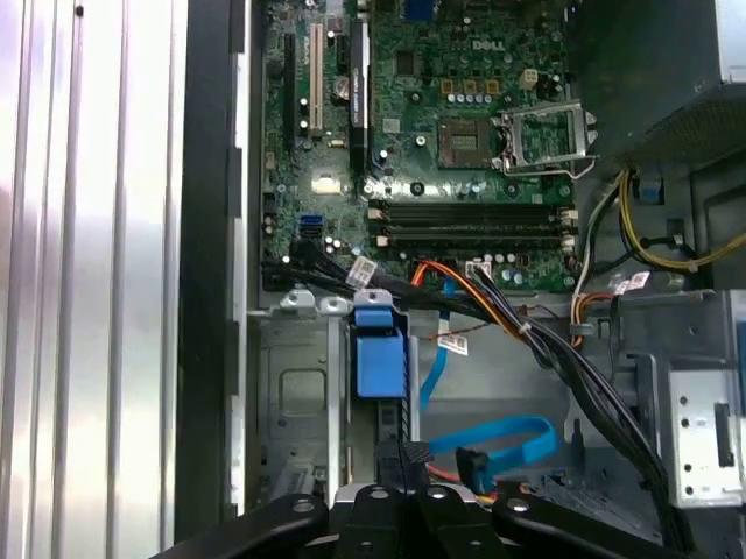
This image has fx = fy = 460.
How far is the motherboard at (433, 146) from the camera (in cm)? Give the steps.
True size ≈ 24.1 cm
Opposite edges: (265, 146), (568, 146)
Size in the image = 568 − 265 = 303 px
Depth = focal length × true size ÷ size in the image = 460 × 24.1 ÷ 303 = 36.6 cm
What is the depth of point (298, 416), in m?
0.356
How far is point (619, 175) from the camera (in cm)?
36.2
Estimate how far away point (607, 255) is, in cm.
37.4
